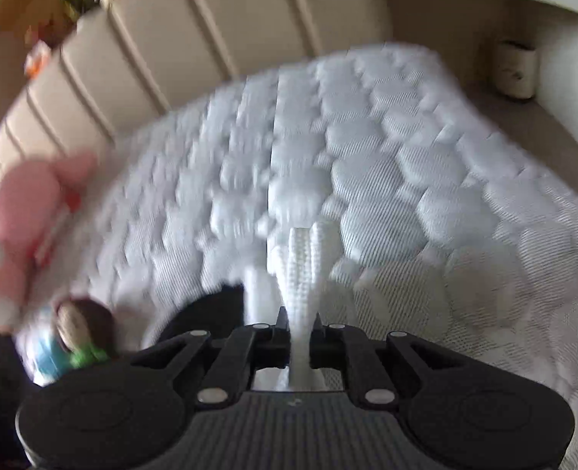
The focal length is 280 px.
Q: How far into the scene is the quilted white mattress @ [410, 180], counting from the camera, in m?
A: 0.244 meters.
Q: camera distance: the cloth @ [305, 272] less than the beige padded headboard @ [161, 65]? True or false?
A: True.
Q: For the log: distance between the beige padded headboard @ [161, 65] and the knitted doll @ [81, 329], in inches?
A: 21.4 inches.
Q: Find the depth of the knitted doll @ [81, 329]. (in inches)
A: 8.9 inches.
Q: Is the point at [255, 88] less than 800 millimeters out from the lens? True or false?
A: True.
